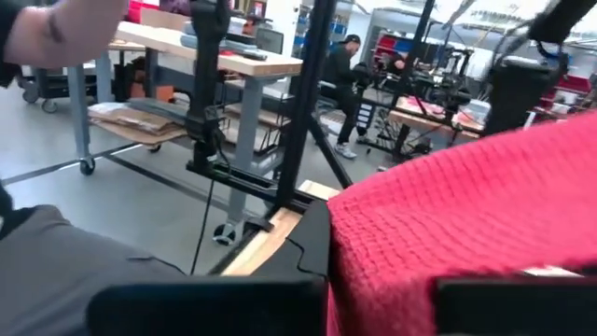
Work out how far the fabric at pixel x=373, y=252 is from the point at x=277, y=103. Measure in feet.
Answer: About 5.9 feet apart.
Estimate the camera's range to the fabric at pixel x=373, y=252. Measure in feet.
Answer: Looks like 0.2 feet.
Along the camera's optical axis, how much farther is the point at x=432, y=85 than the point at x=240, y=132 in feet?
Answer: About 5.0 feet further away.
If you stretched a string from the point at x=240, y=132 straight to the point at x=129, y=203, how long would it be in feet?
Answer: My estimate is 3.2 feet.
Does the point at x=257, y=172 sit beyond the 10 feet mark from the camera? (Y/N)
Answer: N
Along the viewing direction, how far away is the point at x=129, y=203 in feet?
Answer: 6.3 feet or so.
